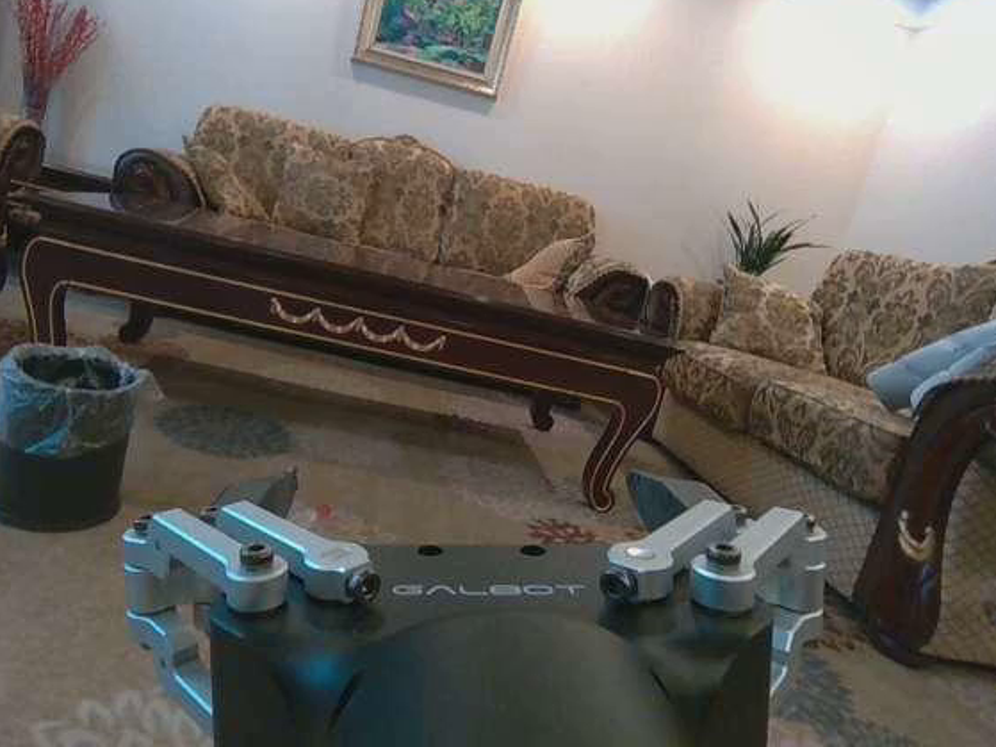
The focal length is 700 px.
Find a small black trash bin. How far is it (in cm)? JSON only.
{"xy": [65, 403], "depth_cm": 116.9}
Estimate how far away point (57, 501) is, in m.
1.22
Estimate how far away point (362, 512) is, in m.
1.60
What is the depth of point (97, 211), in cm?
168.8
